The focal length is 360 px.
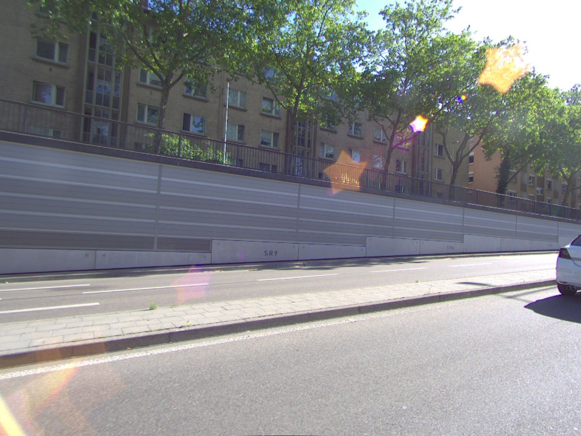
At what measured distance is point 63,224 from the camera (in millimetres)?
11408

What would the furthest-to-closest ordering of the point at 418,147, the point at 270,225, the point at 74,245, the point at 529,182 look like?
the point at 529,182
the point at 418,147
the point at 270,225
the point at 74,245

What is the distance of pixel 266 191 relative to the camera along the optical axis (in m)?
15.3

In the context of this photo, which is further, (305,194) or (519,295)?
(305,194)

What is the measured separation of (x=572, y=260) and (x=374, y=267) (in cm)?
671

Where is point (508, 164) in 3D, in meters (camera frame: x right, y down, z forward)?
(26.51, -6.22, 43.86)

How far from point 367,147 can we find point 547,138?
16.5 metres

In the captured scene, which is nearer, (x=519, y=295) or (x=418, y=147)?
(x=519, y=295)

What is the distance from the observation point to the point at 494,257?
18.5m

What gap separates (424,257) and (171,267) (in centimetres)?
1279

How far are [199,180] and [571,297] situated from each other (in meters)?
11.6

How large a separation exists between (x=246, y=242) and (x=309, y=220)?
3.28m

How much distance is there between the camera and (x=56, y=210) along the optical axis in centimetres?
1134

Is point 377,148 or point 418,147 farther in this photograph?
point 418,147

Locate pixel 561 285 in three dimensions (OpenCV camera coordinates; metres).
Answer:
(5.15, 1.22, 6.85)

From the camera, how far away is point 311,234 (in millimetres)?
16390

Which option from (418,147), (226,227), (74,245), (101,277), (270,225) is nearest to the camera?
(101,277)

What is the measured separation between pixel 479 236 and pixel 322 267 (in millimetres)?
14681

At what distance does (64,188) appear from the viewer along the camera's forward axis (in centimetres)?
1143

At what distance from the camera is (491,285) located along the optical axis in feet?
25.6

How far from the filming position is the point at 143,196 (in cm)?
1266

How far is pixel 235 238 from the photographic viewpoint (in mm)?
14610

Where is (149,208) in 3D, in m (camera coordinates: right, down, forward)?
(-5.09, -0.33, 12.78)
